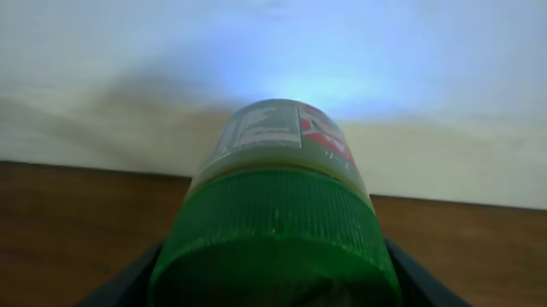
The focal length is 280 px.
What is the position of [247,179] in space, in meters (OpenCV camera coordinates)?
(-0.006, 0.007, 0.070)

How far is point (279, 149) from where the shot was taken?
0.079m

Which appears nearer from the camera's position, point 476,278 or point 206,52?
point 206,52

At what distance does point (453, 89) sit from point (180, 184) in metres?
0.277

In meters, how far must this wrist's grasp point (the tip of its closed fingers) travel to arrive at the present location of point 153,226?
0.239

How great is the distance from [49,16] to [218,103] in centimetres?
12.0

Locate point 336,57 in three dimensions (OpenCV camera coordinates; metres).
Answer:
(0.040, -0.058, 0.170)

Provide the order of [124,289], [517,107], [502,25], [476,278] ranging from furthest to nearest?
[476,278], [517,107], [502,25], [124,289]

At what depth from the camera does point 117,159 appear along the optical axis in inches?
12.68

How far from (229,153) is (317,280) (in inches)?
1.62

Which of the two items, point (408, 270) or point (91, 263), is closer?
point (408, 270)

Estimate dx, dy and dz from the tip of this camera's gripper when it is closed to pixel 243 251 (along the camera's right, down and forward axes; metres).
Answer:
(-0.006, -0.013, -0.033)

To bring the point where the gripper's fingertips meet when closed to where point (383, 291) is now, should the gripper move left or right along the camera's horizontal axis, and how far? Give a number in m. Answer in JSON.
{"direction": "right", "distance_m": 0.028}

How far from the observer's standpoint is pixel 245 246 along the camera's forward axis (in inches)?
2.40

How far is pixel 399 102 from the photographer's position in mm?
191

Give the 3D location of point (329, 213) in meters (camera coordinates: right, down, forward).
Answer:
(0.014, 0.014, 0.065)

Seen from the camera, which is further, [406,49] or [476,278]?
[476,278]

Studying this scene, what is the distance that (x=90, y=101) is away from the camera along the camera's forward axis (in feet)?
0.792

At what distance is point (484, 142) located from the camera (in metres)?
0.211

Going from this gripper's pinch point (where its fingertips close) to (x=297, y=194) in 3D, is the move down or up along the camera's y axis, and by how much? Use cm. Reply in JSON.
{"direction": "up", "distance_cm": 2.5}

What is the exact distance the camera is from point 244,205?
0.063 m

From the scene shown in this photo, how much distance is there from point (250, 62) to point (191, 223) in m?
0.140

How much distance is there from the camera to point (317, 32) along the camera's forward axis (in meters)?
0.159

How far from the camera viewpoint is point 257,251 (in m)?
0.062

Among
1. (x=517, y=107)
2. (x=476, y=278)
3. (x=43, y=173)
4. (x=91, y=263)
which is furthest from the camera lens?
(x=43, y=173)

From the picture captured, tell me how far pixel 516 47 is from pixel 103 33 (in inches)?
9.64

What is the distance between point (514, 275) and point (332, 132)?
265 mm
